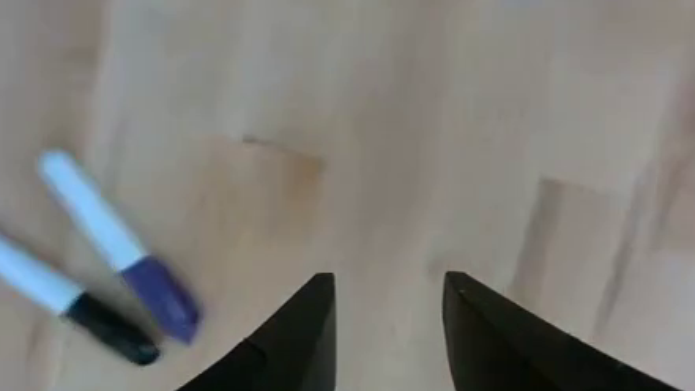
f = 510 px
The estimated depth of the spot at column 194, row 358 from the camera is 206 mm.
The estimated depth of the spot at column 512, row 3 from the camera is 203 mm.
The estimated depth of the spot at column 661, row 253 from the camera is 221 mm.
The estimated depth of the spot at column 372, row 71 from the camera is 200 mm.
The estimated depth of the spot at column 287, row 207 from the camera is 203 mm.
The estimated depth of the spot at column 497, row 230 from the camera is 213 mm.
